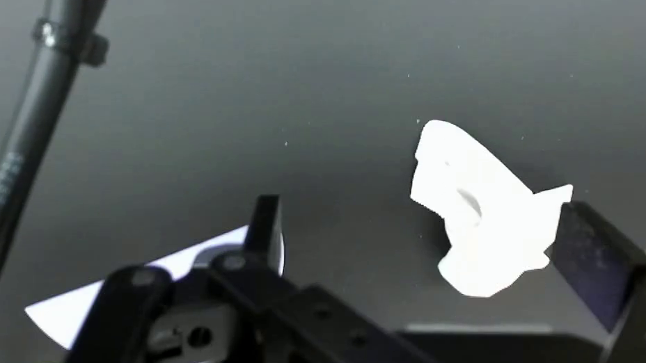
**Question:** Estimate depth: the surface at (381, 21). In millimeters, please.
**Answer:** 436

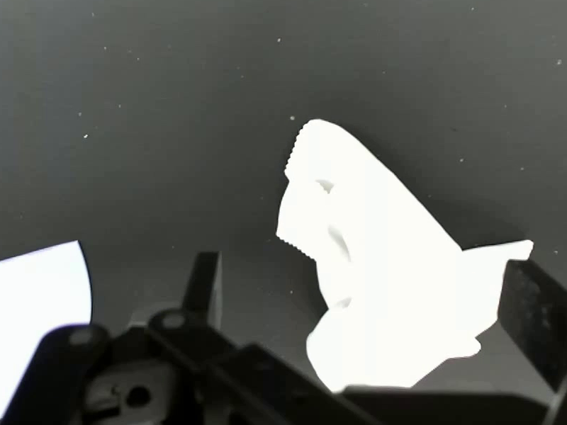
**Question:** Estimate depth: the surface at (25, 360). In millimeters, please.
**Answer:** 368

